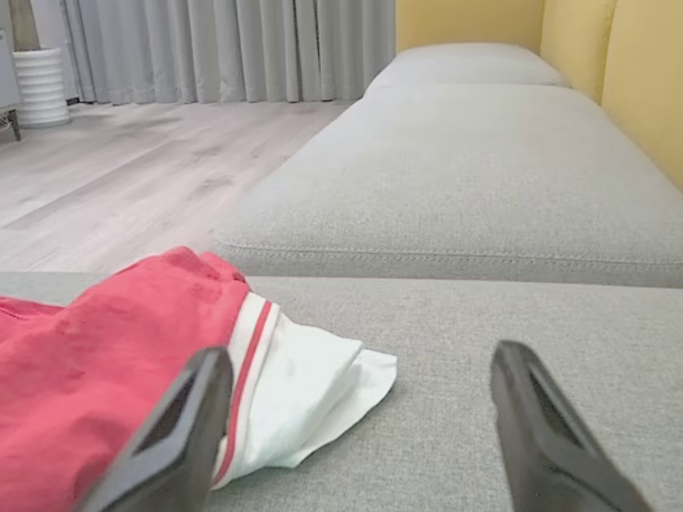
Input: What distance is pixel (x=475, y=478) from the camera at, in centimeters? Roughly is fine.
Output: 25 centimeters
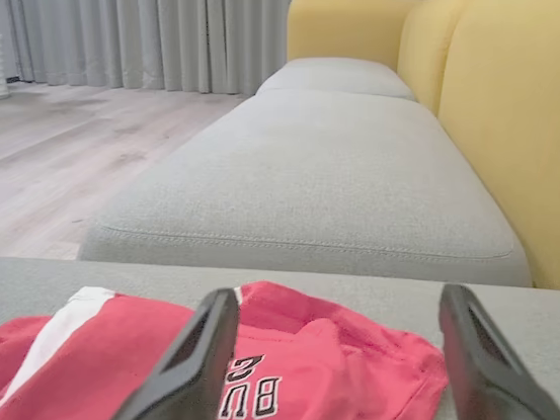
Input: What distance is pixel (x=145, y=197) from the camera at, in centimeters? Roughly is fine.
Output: 65 centimeters
